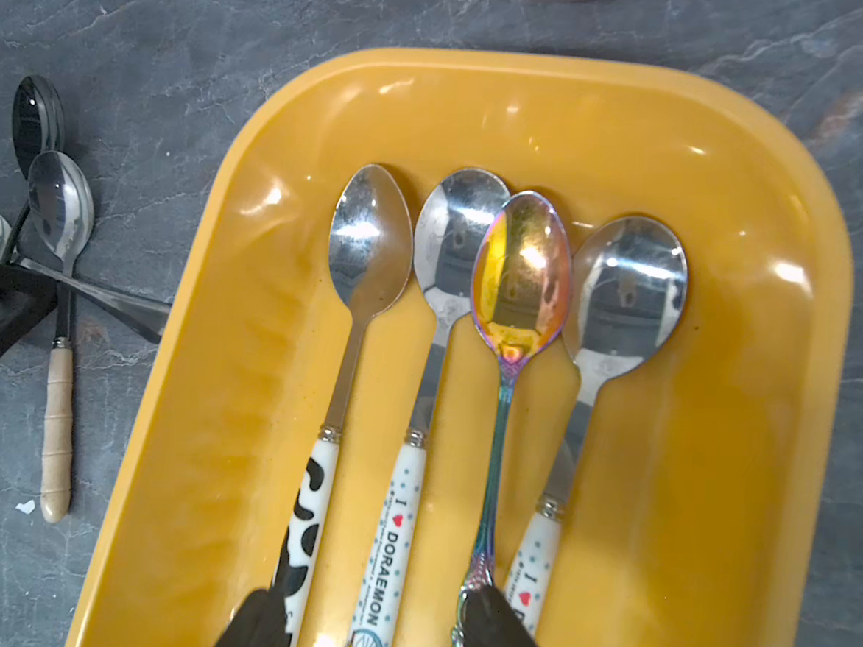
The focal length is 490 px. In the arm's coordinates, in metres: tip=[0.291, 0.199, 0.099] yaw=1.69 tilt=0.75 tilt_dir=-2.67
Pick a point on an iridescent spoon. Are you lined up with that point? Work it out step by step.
Iridescent spoon: at (522, 263)
Spot straight below the gripper: (450, 540)
Offset right in the picture ≈ 0.031 m
Offset up in the picture ≈ 0.088 m
Picture right, in the arm's axes = (cos(yaw), sin(yaw)) = (cos(1.69), sin(1.69)) = (-0.119, 0.993)
Picture up, in the arm's axes = (-sin(yaw), cos(yaw)) = (-0.993, -0.119)
Move = offset right · picture right + offset up · picture up = 0.031 · (-0.119, 0.993) + 0.088 · (-0.993, -0.119) = (-0.091, 0.020) m
Goal = tip + move = (0.291, 0.199) + (-0.091, 0.020) = (0.200, 0.219) m
Length of the move = √((-0.091)² + 0.020²) = 0.093 m
Lined up (within 0.02 m)? 0.093 ≥ 0.02, so no
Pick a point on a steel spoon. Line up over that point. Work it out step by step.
Steel spoon: at (468, 198)
Spot straight below the gripper: (450, 540)
Offset right in the picture ≈ 0.013 m
Offset up in the picture ≈ 0.112 m
Picture right, in the arm's axes = (cos(yaw), sin(yaw)) = (cos(1.69), sin(1.69)) = (-0.119, 0.993)
Picture up, in the arm's axes = (-sin(yaw), cos(yaw)) = (-0.993, -0.119)
Move = offset right · picture right + offset up · picture up = 0.013 · (-0.119, 0.993) + 0.112 · (-0.993, -0.119) = (-0.113, 0.000) m
Goal = tip + move = (0.291, 0.199) + (-0.113, 0.000) = (0.178, 0.199) m
Length of the move = √((-0.113)² + 0.000²) = 0.113 m
Lined up already (within 0.02 m)? 0.113 ≥ 0.02, so no
